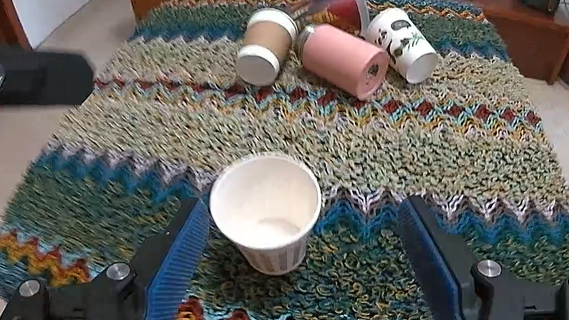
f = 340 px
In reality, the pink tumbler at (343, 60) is 2.4 in wide.
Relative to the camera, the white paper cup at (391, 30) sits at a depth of 16.2 in.
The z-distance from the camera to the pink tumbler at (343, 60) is 14.8 in.
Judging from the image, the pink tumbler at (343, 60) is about 4.6 in long.
